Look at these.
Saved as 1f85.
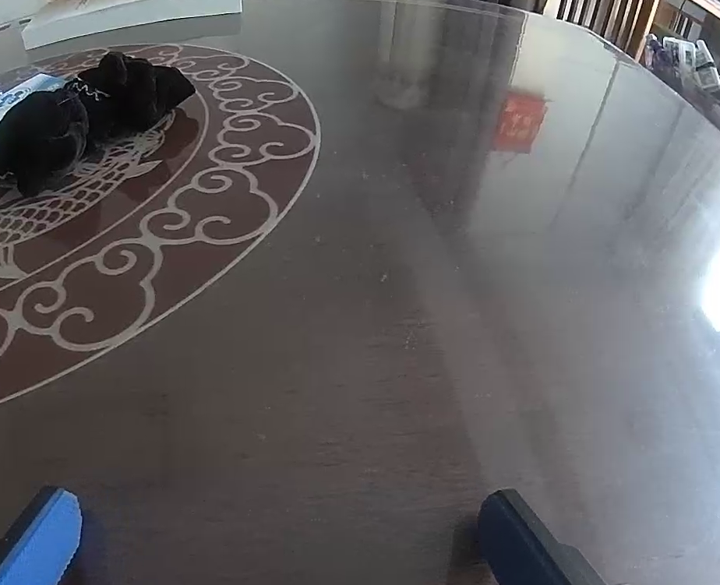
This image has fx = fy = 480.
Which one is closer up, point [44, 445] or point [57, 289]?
point [44, 445]
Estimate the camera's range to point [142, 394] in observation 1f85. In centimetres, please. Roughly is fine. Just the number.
13
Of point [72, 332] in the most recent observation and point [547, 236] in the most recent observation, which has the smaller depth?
point [72, 332] in the most recent observation
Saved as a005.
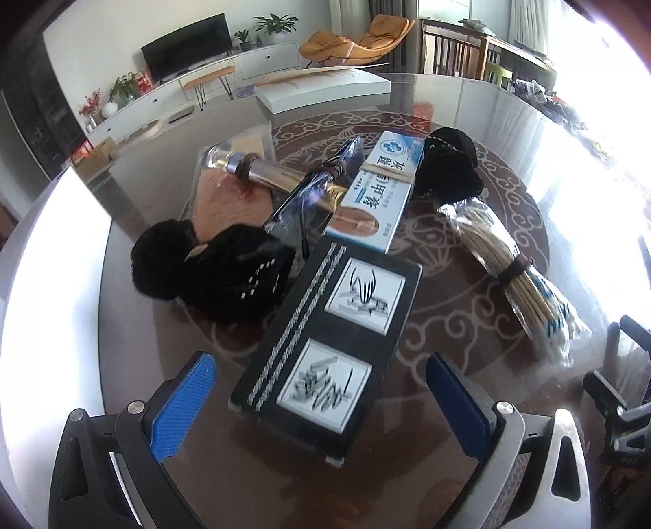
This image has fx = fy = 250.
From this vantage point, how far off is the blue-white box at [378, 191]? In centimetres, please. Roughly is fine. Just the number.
17
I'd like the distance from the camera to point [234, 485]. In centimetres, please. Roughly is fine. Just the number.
10
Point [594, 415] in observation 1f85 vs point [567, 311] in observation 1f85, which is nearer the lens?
point [594, 415] in observation 1f85
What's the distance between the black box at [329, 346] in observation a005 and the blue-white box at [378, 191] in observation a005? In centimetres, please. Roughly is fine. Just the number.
12
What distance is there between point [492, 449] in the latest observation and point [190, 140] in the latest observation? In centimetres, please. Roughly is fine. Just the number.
45
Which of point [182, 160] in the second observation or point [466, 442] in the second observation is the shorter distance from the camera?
point [466, 442] in the second observation
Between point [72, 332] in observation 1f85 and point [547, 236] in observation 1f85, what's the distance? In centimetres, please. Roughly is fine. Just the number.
20
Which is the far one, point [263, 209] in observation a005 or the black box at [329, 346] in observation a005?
point [263, 209] in observation a005
